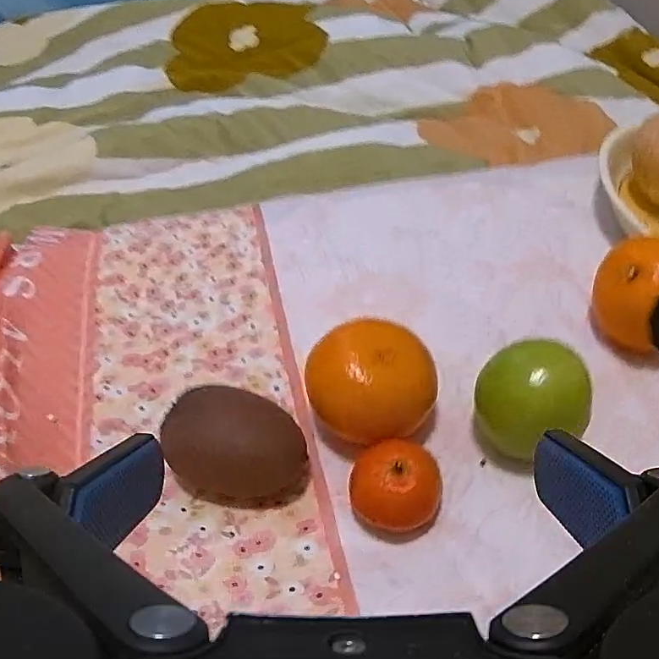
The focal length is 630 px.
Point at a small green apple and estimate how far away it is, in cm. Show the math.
Pixel: (531, 387)
Edges: (477, 424), (586, 368)
Apparent span = √((586 − 477)² + (424 − 368)²) = 123 px
Real span ≈ 5.3 cm
Distance = focal length × real span / apparent span = 630 × 5.3 / 123 = 27.1 cm
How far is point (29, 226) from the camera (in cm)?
71.4
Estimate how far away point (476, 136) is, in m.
0.795
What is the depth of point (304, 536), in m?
0.254
